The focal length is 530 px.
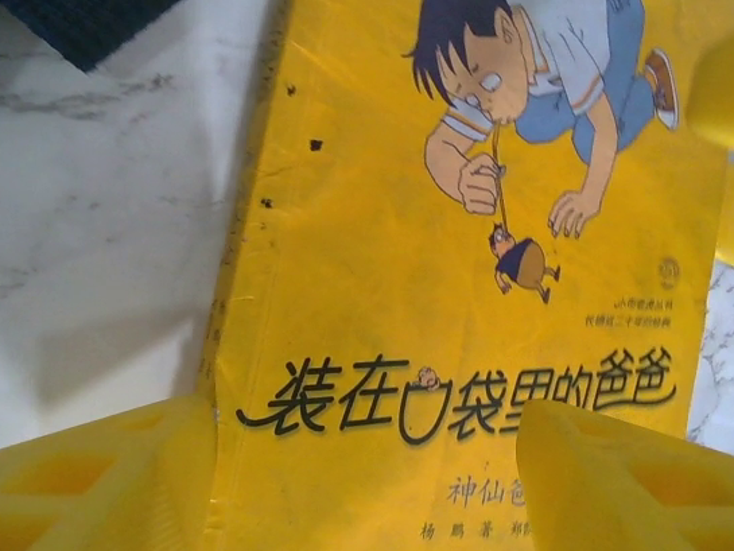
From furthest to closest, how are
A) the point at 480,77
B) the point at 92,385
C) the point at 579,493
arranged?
the point at 480,77, the point at 92,385, the point at 579,493

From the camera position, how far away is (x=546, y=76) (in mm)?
133

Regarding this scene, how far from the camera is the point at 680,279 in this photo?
0.521 feet

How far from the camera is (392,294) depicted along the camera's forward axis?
11.3cm

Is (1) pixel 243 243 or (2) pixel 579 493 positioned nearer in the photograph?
(2) pixel 579 493

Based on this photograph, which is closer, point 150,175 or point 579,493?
point 579,493

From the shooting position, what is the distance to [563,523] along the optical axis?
0.251 feet

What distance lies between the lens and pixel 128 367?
0.097 m

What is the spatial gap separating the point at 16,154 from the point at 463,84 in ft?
0.299

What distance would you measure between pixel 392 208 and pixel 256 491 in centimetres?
6.2

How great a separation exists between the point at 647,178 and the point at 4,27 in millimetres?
156

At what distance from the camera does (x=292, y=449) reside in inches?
4.08

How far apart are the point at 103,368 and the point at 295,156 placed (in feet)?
0.173

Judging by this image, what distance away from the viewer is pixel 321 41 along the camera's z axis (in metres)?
0.104

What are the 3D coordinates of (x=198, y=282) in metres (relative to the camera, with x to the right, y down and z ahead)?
(-0.033, 0.001, 0.103)

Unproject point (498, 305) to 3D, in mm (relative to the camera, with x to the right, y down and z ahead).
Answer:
(32, 7, 127)

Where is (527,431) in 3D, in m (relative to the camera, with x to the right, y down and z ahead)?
(0.028, 0.027, 0.092)

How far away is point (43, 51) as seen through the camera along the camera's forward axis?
88 mm

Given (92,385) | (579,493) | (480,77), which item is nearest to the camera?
(579,493)

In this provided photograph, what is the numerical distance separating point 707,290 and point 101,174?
0.564ft

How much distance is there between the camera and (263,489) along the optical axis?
101mm

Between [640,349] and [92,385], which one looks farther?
[640,349]
